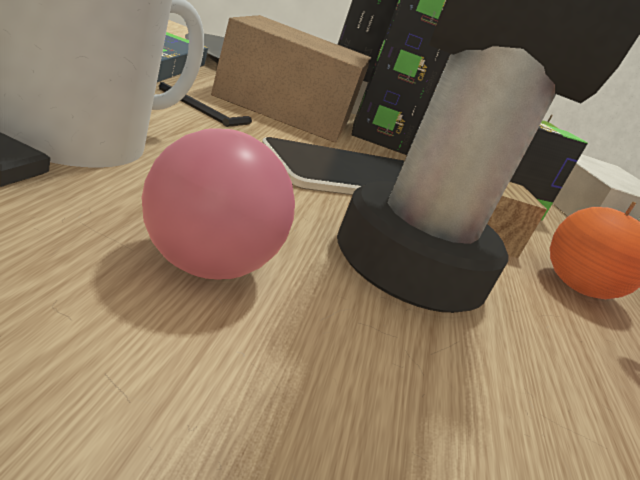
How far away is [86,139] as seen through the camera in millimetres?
289

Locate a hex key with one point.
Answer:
[209, 111]

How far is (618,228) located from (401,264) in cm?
16.9

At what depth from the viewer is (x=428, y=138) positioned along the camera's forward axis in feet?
0.896

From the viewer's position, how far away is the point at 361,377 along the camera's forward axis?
21.8 cm

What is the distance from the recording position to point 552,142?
456 mm

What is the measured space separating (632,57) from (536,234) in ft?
12.858

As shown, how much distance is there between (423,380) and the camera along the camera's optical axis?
230mm

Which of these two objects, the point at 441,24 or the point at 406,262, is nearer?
the point at 441,24

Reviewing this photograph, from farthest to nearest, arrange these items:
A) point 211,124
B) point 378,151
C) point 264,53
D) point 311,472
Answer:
1. point 378,151
2. point 264,53
3. point 211,124
4. point 311,472

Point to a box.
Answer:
[289, 75]

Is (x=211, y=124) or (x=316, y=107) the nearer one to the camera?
(x=211, y=124)

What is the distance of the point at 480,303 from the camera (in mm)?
295

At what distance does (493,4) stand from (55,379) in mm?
225

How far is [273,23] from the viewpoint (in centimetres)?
53.6

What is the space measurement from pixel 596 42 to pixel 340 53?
0.312m

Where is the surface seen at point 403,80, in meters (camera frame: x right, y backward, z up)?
(0.082, -0.516, 0.156)

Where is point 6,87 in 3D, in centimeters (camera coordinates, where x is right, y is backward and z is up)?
(-16.2, -27.3, 7.9)

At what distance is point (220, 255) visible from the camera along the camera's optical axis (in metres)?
0.211
